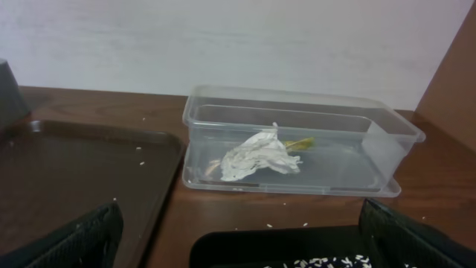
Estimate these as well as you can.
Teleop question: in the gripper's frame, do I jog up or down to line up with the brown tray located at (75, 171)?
Down

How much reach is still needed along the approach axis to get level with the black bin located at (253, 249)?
10.0 cm

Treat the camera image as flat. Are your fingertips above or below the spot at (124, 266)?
Above

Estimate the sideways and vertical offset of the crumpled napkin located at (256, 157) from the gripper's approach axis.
Right by 2.7 cm; down by 9.6 cm

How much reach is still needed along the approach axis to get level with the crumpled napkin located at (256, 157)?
21.5 cm

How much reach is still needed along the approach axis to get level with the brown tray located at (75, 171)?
21.2 cm

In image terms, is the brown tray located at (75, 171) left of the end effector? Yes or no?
Yes

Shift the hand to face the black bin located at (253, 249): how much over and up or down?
Right by 1.7 cm; down by 13.7 cm

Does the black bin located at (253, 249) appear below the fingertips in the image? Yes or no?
Yes

